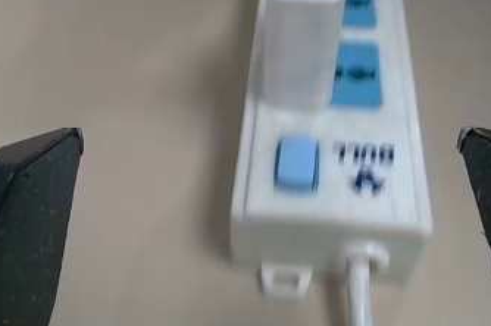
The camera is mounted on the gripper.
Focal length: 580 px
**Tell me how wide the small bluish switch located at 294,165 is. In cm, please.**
1.1 centimetres.

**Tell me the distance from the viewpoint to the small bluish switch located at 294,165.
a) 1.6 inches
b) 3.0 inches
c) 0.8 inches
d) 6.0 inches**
d) 6.0 inches

